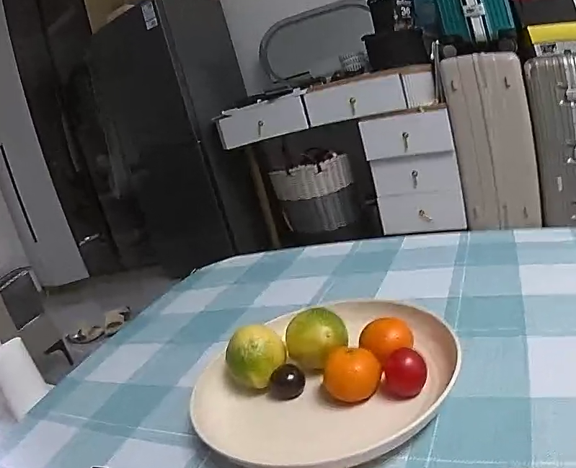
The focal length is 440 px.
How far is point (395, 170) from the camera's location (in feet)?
5.45

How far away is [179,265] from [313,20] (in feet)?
4.60

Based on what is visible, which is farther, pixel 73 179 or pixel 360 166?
pixel 73 179

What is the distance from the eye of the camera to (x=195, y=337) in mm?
470

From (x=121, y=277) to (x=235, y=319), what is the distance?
2409 millimetres

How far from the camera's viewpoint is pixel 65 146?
245.4 centimetres

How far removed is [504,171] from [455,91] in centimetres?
33.4

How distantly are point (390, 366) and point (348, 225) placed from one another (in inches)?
63.23

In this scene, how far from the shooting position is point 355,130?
1.93 metres

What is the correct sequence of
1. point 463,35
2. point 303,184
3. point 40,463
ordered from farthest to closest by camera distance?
point 303,184, point 463,35, point 40,463

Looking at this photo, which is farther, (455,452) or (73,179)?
(73,179)

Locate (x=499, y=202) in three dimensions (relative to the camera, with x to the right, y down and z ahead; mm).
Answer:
(763, -151, 1498)

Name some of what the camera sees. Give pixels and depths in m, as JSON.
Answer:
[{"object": "cream plate", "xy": [288, 438], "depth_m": 0.264}]

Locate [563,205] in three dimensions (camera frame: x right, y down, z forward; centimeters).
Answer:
(96.4, -15.9, 136.9)

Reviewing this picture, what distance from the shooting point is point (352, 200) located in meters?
1.87

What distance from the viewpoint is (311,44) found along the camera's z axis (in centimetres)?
200.1

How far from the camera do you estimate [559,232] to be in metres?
0.49

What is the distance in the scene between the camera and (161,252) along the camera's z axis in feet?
7.60
